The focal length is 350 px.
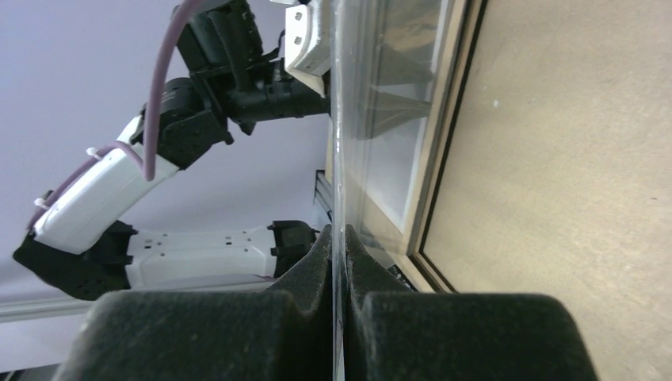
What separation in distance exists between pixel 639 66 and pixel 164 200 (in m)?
0.800

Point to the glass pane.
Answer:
(339, 119)

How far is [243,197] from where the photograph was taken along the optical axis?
2.662 ft

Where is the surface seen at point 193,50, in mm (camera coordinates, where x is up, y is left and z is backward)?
(127, 129, -297)

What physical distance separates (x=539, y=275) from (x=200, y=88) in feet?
1.072

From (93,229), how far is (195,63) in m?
0.233

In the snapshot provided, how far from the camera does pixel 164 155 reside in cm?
34.1

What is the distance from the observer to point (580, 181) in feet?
0.735

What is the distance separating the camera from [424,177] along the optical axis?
1.249 ft

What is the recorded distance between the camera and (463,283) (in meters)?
0.338

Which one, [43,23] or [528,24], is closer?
[528,24]

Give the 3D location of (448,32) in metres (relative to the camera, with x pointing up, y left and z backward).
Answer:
(0.157, -0.102, -0.328)

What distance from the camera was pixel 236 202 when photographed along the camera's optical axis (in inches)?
31.91

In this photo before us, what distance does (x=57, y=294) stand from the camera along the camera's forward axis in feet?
2.457

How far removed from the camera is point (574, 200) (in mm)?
227

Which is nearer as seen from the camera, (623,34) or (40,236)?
(623,34)

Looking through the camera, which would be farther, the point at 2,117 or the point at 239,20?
the point at 2,117

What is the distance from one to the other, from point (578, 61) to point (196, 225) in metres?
0.780
